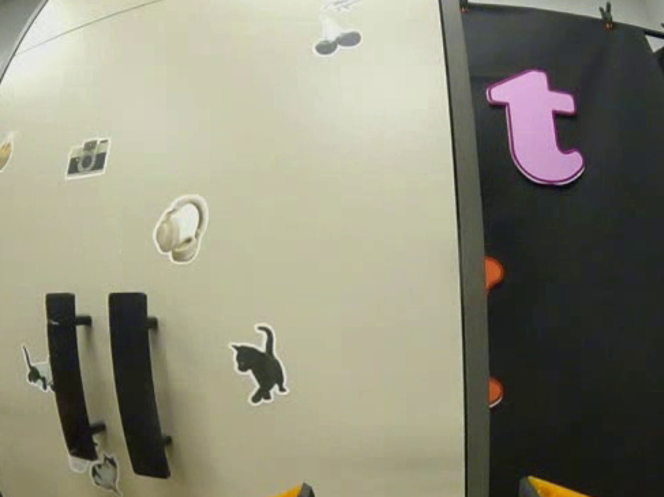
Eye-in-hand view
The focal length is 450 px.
Input: Measure how far the spot at 311,281 and the spot at 115,341 are from each other. In inches, please. Roughly is fine. Don't use digits.
Output: Six inches.
Input: Estimate the camera's range to the spot at 344,17. In inches, please. Roughly is fine. Don't use digits.
Output: Fifteen inches.
Input: distance from the spot at 319,479 to the spot at 312,373, in inches? Roughly is fine. Don't use digits.
Output: Four inches.
Input: What's the 3D distance the spot at 220,285 to the spot at 344,17, in inches? Roughly is fine. Don't use digits.
Output: Twelve inches.
